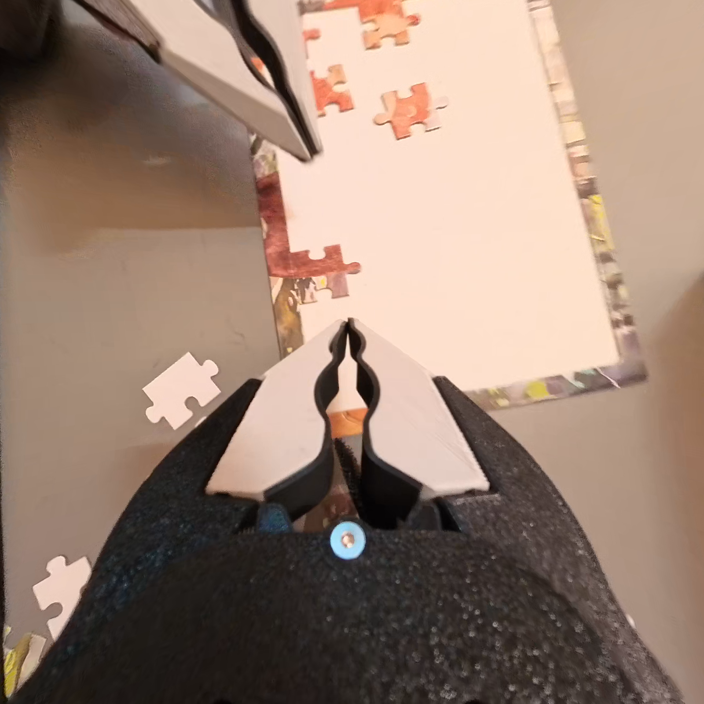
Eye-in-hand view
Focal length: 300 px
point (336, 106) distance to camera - 19.8 cm.
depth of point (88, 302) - 18.1 cm.
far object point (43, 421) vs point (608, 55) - Point (608, 55).
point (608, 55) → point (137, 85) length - 32.1 cm.
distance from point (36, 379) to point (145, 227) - 11.1 cm.
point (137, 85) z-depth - 19.8 cm.
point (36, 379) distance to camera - 17.5 cm.
